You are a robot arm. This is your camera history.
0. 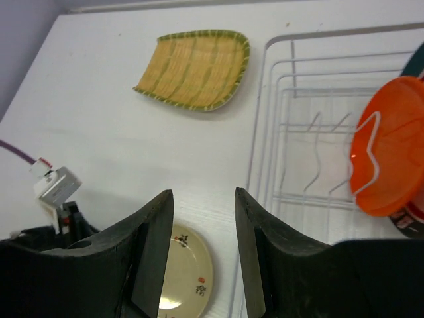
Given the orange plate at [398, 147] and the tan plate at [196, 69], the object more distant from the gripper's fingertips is the tan plate.
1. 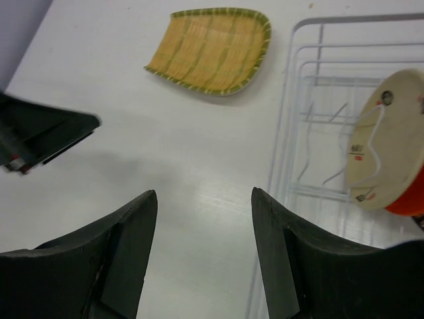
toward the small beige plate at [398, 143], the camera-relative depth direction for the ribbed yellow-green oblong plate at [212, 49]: closer
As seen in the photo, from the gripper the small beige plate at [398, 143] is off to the right.
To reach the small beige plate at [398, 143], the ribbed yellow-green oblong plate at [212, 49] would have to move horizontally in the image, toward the right.
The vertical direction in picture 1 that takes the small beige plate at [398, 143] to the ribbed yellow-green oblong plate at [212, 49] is up.
